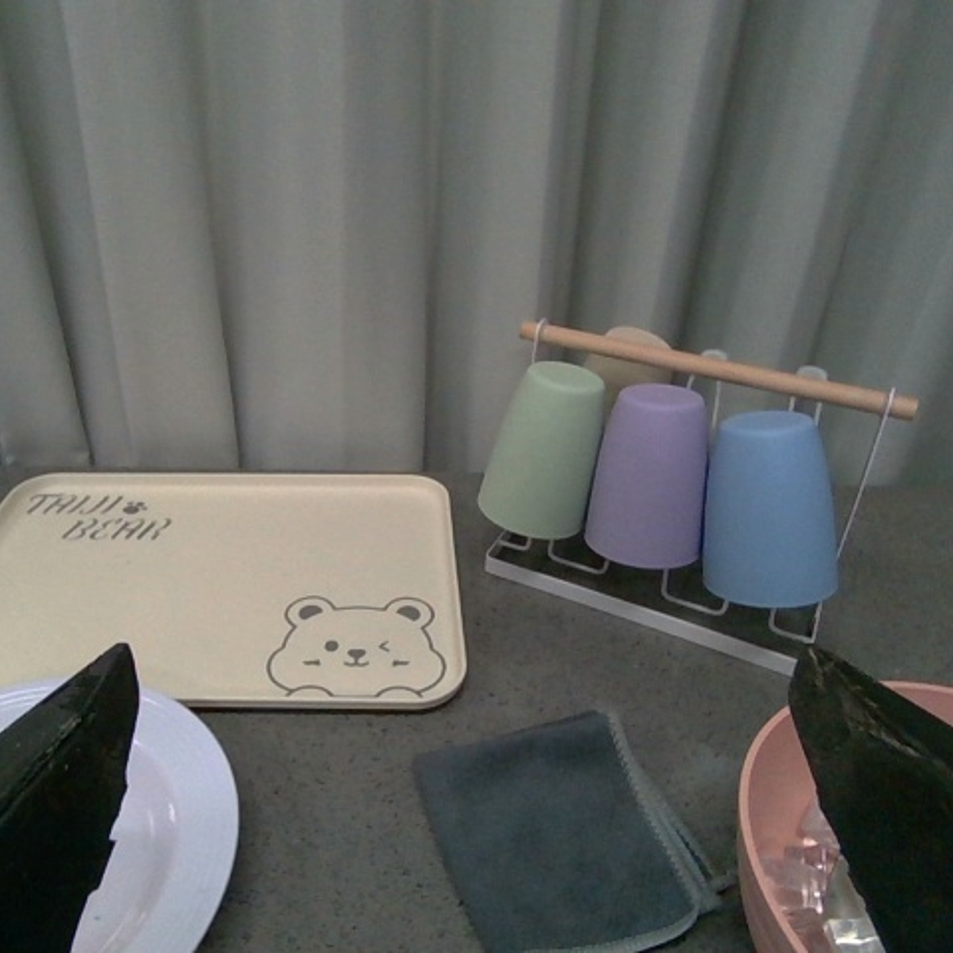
Euclidean distance, fingertips → the plate at x=175, y=832? Answer: Around 34.0 cm.
